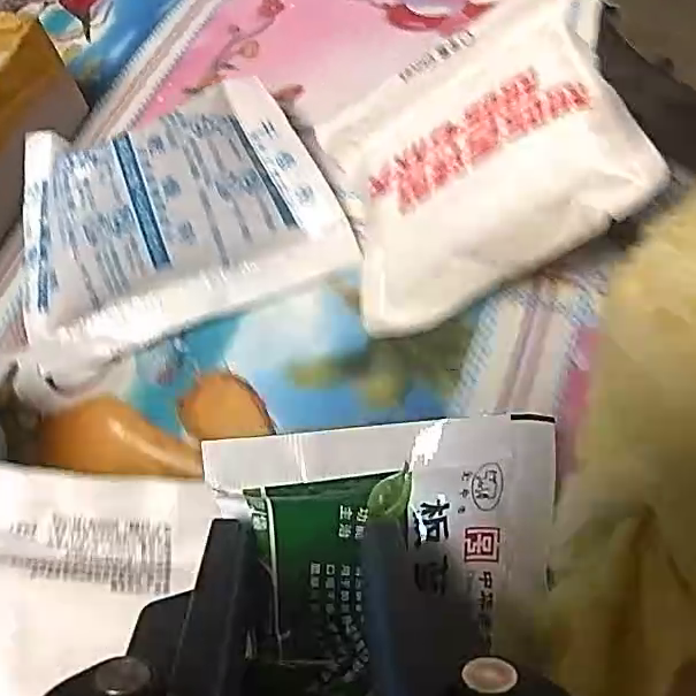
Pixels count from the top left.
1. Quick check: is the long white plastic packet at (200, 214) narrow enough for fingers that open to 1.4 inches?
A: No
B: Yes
A
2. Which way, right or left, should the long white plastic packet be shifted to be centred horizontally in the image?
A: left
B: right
B
